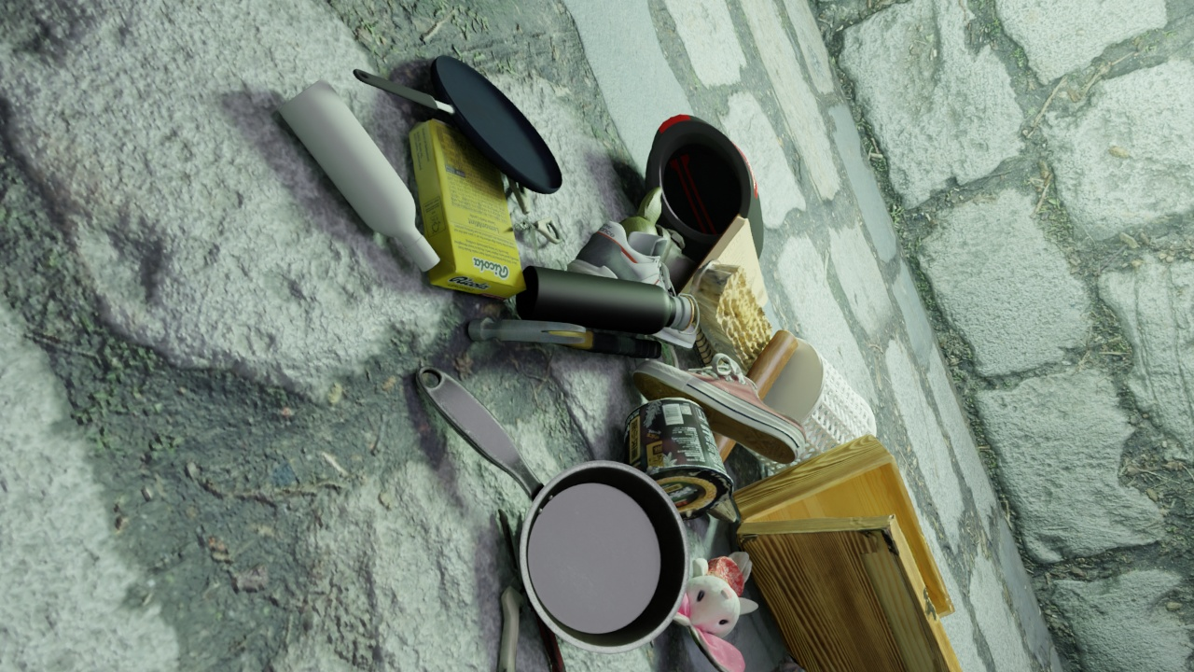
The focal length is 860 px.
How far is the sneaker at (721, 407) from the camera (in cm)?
111.2
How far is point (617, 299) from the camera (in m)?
0.967
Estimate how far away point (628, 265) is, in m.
1.052
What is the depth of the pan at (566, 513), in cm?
85.2
